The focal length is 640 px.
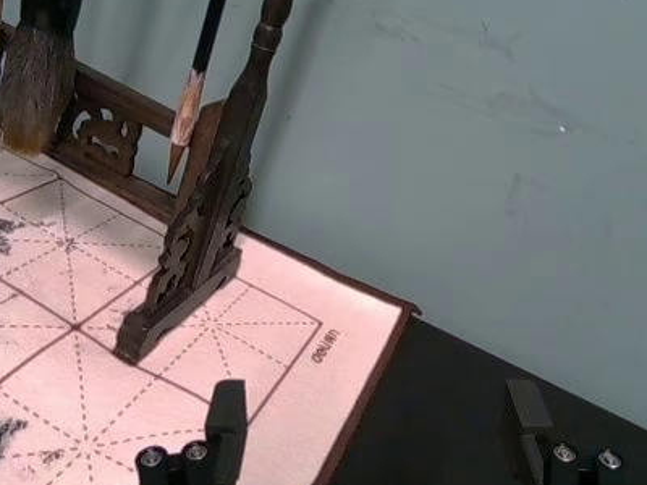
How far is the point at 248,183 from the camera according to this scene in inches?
13.53

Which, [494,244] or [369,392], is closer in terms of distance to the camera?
[369,392]

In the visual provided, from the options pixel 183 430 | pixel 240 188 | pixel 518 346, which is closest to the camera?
pixel 183 430

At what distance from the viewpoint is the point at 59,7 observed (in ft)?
0.940

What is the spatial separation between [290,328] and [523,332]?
15.9 centimetres

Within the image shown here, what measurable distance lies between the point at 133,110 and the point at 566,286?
27.9 centimetres

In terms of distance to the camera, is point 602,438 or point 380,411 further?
point 602,438

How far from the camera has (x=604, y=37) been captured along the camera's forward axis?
0.340 metres

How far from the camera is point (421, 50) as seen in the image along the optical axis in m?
0.372

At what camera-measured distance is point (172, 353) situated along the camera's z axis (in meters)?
0.327

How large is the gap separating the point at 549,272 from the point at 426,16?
17.6 cm

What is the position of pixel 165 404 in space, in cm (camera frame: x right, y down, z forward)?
(-7.2, 7.4, 29.8)

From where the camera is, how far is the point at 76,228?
15.10 inches

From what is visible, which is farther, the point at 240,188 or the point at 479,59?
the point at 479,59

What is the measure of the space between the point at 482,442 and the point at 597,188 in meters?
0.162

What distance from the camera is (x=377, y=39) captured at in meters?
0.377

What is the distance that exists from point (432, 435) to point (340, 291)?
0.385 ft

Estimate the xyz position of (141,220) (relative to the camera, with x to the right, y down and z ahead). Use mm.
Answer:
(-116, -14, 412)

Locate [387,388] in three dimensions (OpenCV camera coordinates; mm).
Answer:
(35, 80, 353)

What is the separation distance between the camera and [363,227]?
16.76 inches

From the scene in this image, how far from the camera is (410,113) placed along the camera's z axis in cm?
38.9

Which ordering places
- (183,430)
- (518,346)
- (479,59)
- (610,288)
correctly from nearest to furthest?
(183,430)
(479,59)
(610,288)
(518,346)

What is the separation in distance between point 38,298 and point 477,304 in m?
0.265
